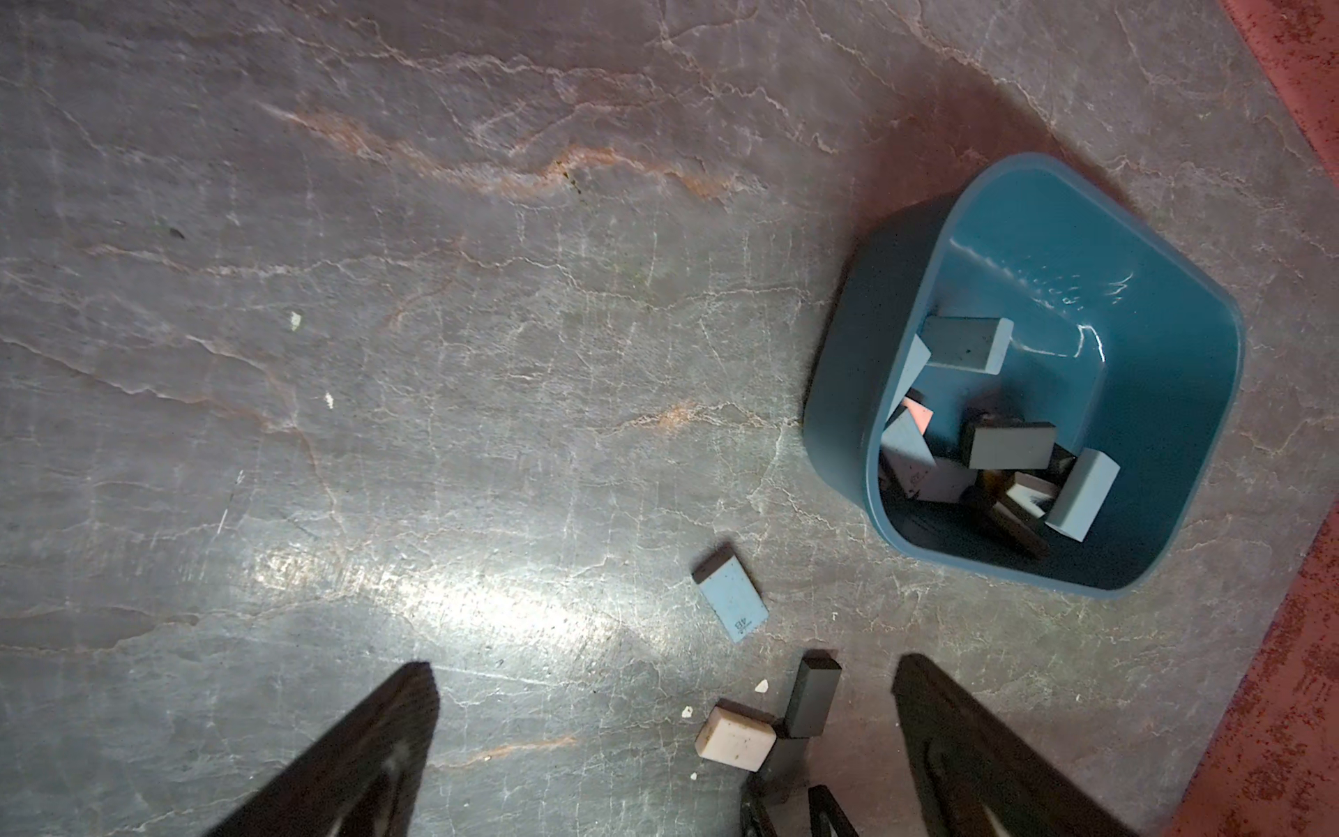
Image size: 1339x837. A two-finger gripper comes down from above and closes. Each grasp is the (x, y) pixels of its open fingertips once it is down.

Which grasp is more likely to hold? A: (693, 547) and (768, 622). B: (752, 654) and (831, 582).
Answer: A

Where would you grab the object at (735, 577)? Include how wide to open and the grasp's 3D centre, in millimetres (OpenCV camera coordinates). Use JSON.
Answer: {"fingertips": [[695, 620], [761, 564]], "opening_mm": 46, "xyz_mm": [35, 91, 258]}

